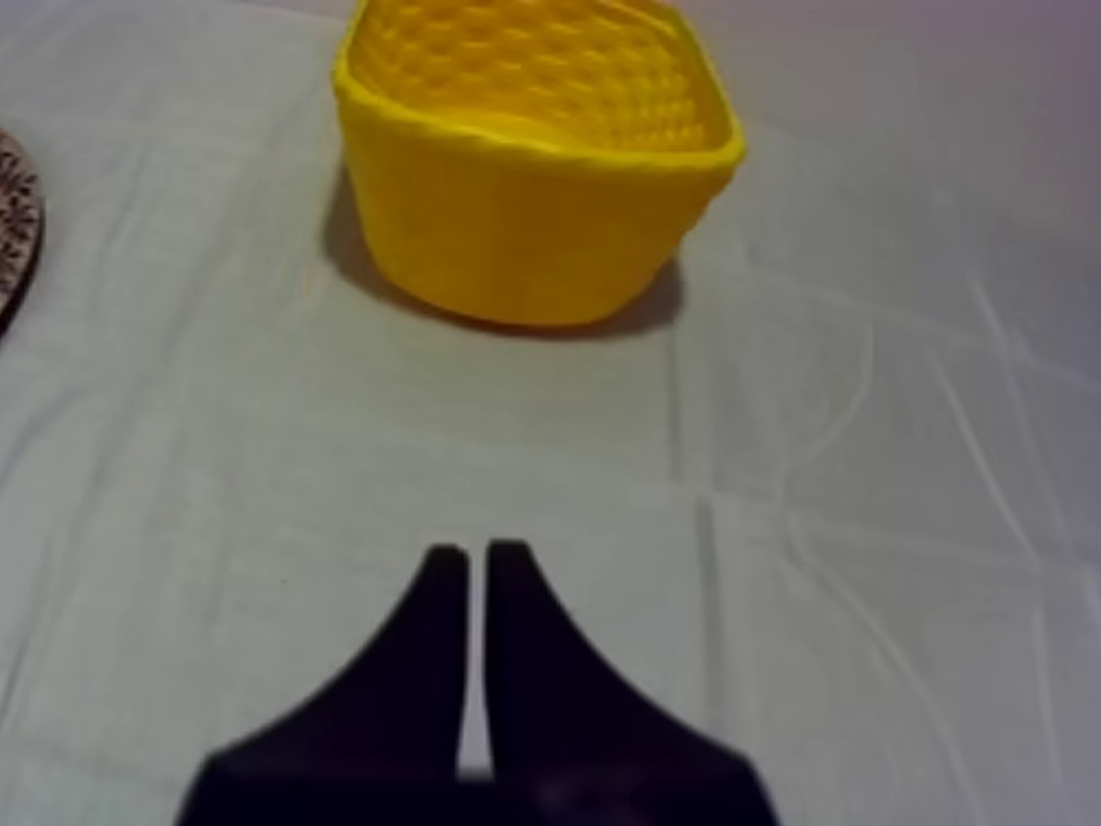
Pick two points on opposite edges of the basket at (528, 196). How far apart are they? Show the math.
Physical size ~ 16.5 cm
Edge pixels: (346, 164), (739, 164)
Size in the image = 739 - 346 = 393 px
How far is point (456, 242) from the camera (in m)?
0.351
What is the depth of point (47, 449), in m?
0.294
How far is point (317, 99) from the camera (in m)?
0.500
